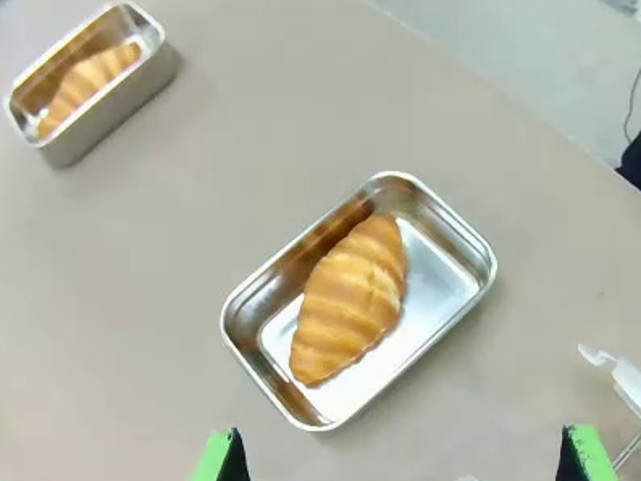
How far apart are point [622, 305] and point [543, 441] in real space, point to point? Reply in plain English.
From point [622, 305] to point [543, 441] it is 12.3 centimeters.

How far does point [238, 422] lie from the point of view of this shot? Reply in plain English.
Point [238, 422] appears at a camera distance of 43.9 centimeters.

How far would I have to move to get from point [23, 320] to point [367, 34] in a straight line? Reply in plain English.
Point [23, 320] and point [367, 34] sit about 44.7 centimeters from each other.

